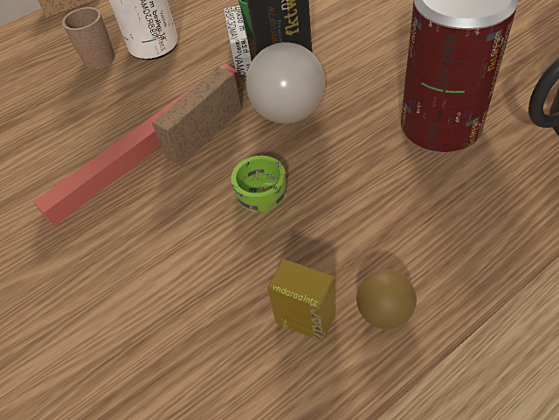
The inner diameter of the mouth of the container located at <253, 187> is 34 mm.
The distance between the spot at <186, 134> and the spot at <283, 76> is 92 mm.
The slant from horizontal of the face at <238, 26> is 0°.
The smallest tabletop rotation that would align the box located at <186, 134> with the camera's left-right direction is 53°.
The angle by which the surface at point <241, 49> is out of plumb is 0°.
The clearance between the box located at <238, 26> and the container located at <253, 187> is 127 mm.
